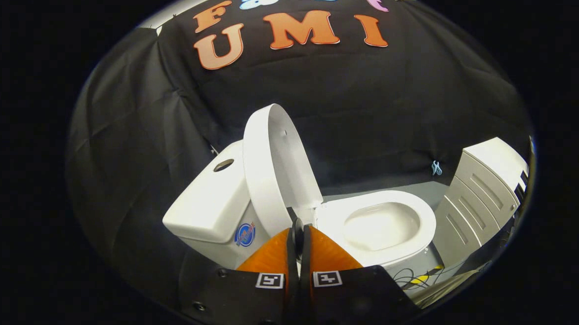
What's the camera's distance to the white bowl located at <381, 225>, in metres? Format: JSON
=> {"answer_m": 0.542}
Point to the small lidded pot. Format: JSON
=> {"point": null}
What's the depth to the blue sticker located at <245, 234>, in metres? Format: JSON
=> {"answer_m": 0.222}
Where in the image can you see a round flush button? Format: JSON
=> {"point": [224, 165]}
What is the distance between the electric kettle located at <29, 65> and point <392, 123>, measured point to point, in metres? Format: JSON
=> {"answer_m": null}
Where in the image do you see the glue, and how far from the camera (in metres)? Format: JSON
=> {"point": null, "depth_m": null}
